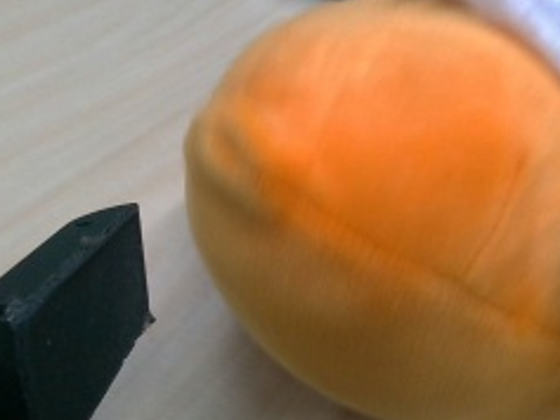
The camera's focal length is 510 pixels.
Looking through the camera, the surface at column 228, row 381 is about 16 cm away.
Between the surface at column 313, row 263 and the surface at column 194, row 284, the more distant from the lens is the surface at column 194, row 284.
The Euclidean distance from the surface at column 357, row 267 to the surface at column 313, row 263 measures 1 cm.
